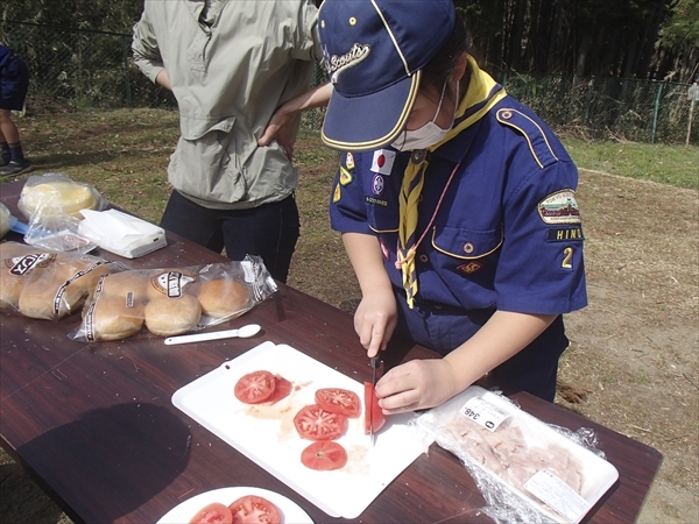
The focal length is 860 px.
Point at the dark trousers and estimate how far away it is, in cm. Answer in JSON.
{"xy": [466, 325], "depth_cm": 131.5}
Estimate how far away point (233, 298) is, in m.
1.399
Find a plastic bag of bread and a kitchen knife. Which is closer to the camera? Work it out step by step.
Plastic bag of bread: pixel (174, 299), depth: about 136.0 cm
Kitchen knife: pixel (373, 395), depth: about 117.4 cm
Depths: 117.4 < 136.0
Closer to the camera: kitchen knife
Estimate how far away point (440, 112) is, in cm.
115.7
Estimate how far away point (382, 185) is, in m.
1.324
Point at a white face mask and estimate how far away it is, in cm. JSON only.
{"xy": [424, 132], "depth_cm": 116.3}
